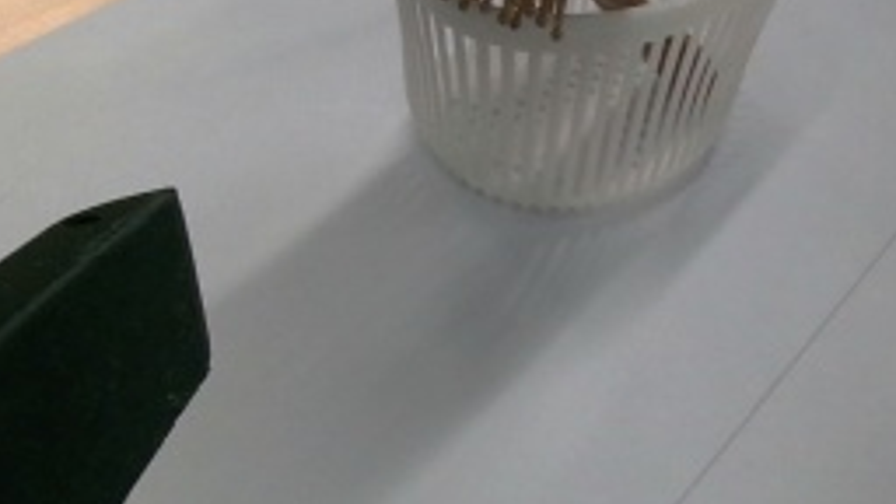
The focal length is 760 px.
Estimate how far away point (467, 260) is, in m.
0.265
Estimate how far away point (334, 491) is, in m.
0.220
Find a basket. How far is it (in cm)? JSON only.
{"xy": [572, 120], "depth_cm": 22.9}
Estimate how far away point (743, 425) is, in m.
0.242
